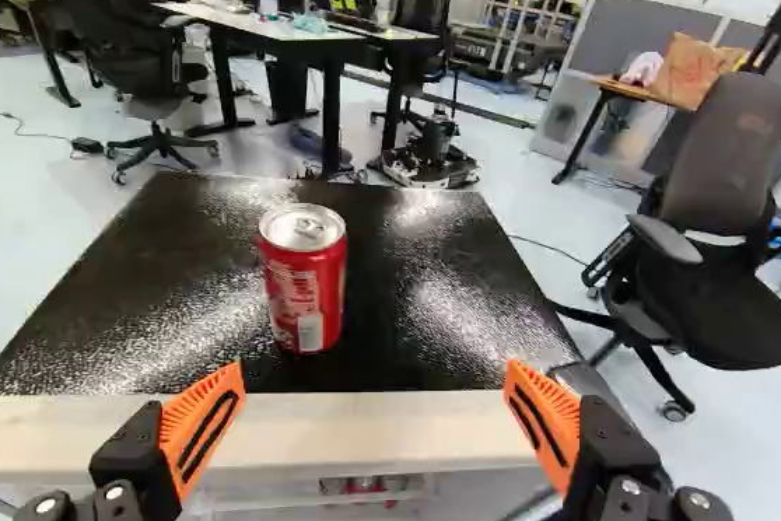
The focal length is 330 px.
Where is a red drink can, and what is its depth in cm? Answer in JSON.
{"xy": [304, 276], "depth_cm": 21.1}
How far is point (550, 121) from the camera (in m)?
3.044
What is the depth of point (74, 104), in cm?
267.2
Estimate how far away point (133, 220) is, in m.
0.360
